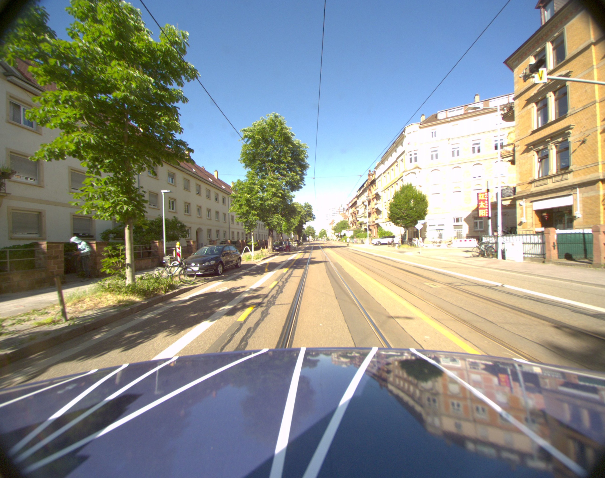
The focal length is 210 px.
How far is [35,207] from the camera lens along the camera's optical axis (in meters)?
11.8

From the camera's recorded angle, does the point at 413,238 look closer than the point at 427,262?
No

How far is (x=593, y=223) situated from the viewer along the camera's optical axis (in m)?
12.5

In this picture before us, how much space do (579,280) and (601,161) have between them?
430 inches

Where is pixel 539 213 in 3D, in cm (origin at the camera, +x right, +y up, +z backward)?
(1769, 207, -1592)

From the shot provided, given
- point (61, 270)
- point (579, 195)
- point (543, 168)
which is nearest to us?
point (61, 270)

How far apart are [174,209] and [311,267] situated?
762 inches

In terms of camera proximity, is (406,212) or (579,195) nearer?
(579,195)

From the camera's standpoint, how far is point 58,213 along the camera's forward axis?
12.8m

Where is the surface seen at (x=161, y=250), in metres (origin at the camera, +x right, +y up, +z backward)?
(-8.73, -0.57, -13.01)

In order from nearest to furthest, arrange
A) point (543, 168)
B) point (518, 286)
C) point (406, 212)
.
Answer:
1. point (518, 286)
2. point (543, 168)
3. point (406, 212)

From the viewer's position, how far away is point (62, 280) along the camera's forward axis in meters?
7.84

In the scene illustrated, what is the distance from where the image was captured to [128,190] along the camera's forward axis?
6.14 m

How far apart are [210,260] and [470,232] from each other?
3760cm

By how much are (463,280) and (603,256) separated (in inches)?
199

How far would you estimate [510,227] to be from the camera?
3060cm

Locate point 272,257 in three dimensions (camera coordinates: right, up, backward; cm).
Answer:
(-315, -157, -2139)

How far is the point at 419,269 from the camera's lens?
1058 centimetres

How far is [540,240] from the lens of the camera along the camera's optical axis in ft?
32.6

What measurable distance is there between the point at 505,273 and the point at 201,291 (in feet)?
40.3

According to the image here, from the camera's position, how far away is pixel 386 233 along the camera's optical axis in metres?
40.7

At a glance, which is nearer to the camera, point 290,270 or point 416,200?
point 290,270

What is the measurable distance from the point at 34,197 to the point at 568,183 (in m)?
32.1
